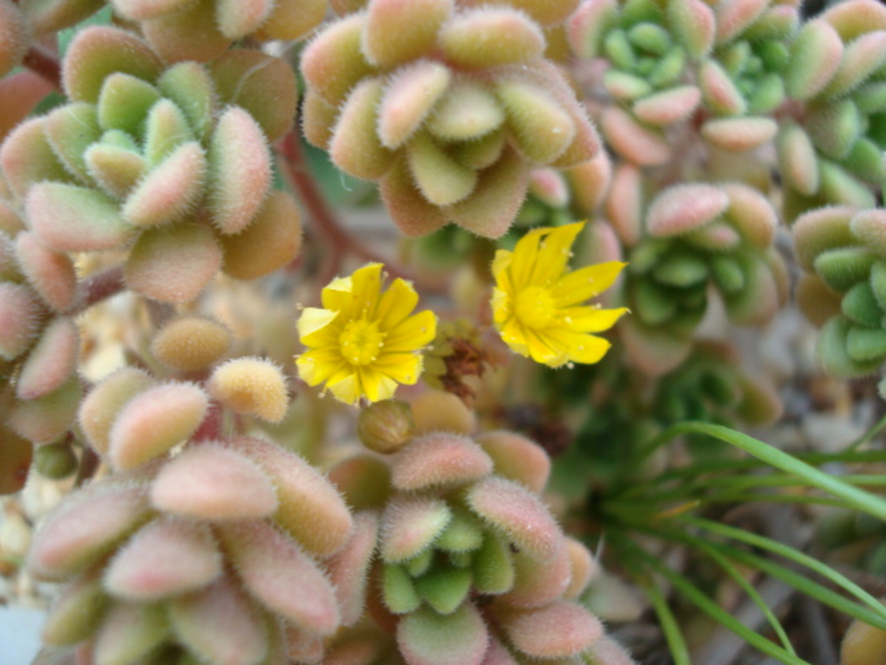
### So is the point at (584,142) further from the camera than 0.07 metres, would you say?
Yes.

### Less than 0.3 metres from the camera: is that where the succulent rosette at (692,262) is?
Yes.

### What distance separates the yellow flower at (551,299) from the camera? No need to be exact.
0.12 metres.

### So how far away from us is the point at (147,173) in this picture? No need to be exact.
0.10 metres.

